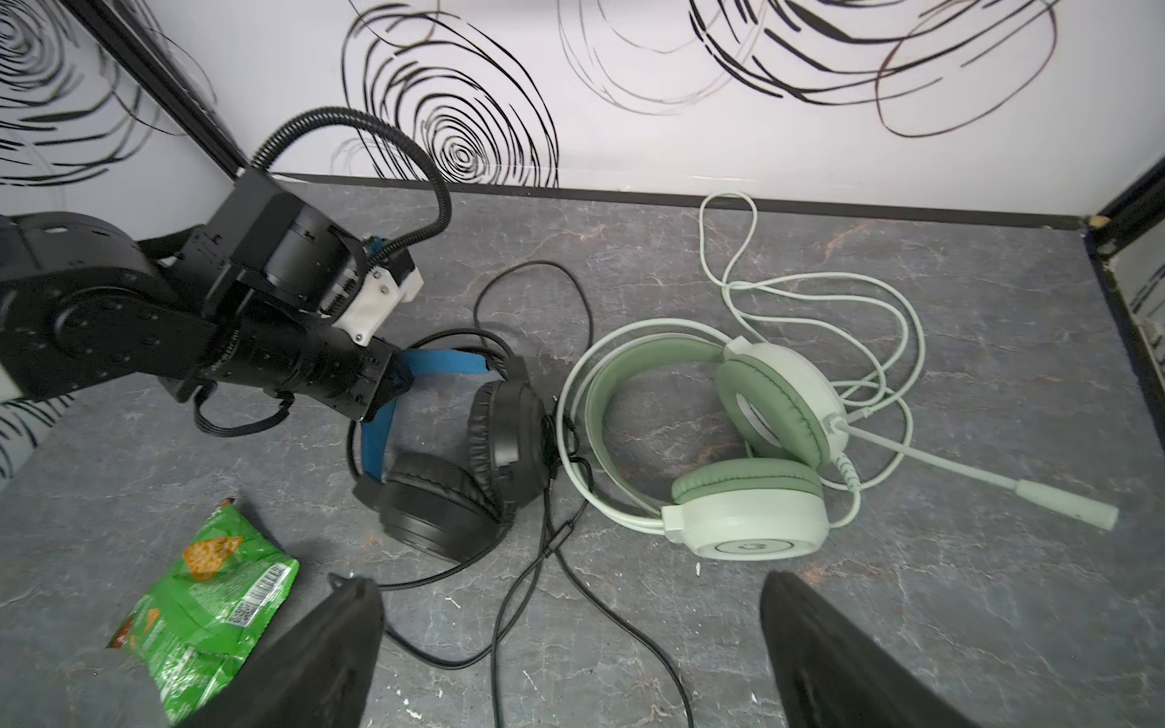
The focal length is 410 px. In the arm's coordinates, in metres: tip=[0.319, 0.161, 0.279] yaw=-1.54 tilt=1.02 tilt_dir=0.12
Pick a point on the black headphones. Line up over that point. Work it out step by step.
Black headphones: at (441, 505)
Spot straight below the gripper: (614, 615)
Gap right in the image ≈ -0.111 m
Gap up in the image ≈ 0.061 m
Image right, in the arm's axes = (cos(yaw), sin(yaw)) = (cos(-1.54), sin(-1.54)) = (0.031, -1.000)
Image up, in the arm's axes = (-sin(yaw), cos(yaw)) = (1.000, 0.031)
Move = gap right × image right + gap up × image up = -0.111 × (0.031, -1.000) + 0.061 × (1.000, 0.031) = (0.058, 0.113) m
Goal = tip + move = (0.319, 0.161) + (0.058, 0.113) = (0.377, 0.274) m
Length of the move = √(0.058² + 0.113²) = 0.127 m
Already lined up (within 0.02 m)? 0.127 ≥ 0.02, so no
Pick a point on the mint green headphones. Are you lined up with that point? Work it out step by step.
Mint green headphones: at (744, 517)
Spot straight below the gripper: (614, 615)
Gap right in the image ≈ 0.088 m
Gap up in the image ≈ 0.047 m
Image right, in the arm's axes = (cos(yaw), sin(yaw)) = (cos(-1.54), sin(-1.54)) = (0.031, -1.000)
Image up, in the arm's axes = (-sin(yaw), cos(yaw)) = (1.000, 0.031)
Move = gap right × image right + gap up × image up = 0.088 × (0.031, -1.000) + 0.047 × (1.000, 0.031) = (0.050, -0.087) m
Goal = tip + move = (0.319, 0.161) + (0.050, -0.087) = (0.369, 0.074) m
Length of the move = √(0.050² + (-0.087)²) = 0.100 m
Lined up (within 0.02 m)? 0.100 ≥ 0.02, so no
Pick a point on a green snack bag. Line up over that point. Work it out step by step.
Green snack bag: at (207, 605)
Spot straight below the gripper: (614, 615)
Gap right in the image ≈ -0.322 m
Gap up in the image ≈ 0.010 m
Image right, in the arm's axes = (cos(yaw), sin(yaw)) = (cos(-1.54), sin(-1.54)) = (0.031, -1.000)
Image up, in the arm's axes = (-sin(yaw), cos(yaw)) = (1.000, 0.031)
Move = gap right × image right + gap up × image up = -0.322 × (0.031, -1.000) + 0.010 × (1.000, 0.031) = (0.000, 0.322) m
Goal = tip + move = (0.319, 0.161) + (0.000, 0.322) = (0.319, 0.483) m
Length of the move = √(0.000² + 0.322²) = 0.322 m
Already lined up (within 0.02 m)? 0.322 ≥ 0.02, so no
